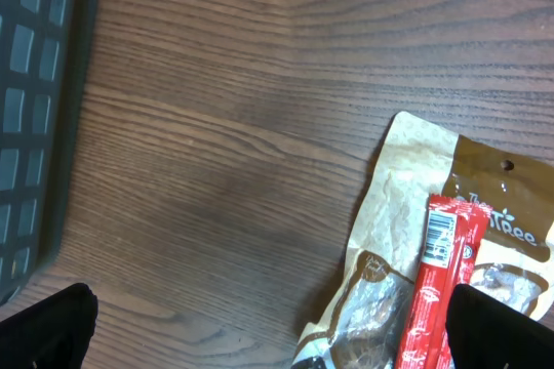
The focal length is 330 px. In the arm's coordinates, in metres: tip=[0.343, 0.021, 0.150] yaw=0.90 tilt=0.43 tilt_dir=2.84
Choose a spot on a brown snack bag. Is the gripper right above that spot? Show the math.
Brown snack bag: pixel (535, 255)
Spot straight below the gripper: (299, 218)
Gap right in the image ≈ 0.148 m
Gap up in the image ≈ -0.014 m
Image right, in the arm's axes = (cos(yaw), sin(yaw)) = (cos(0.90), sin(0.90)) = (0.622, 0.783)
Image up, in the arm's axes = (-sin(yaw), cos(yaw)) = (-0.783, 0.622)
Move = gap right × image right + gap up × image up = 0.148 × (0.622, 0.783) + (-0.014) × (-0.783, 0.622) = (0.103, 0.107) m
New position = tip + move = (0.343, 0.021) + (0.103, 0.107) = (0.446, 0.128) m
Length of the move = √(0.103² + 0.107²) = 0.149 m
Lined up (within 0.02 m)? 0.149 ≥ 0.02, so no
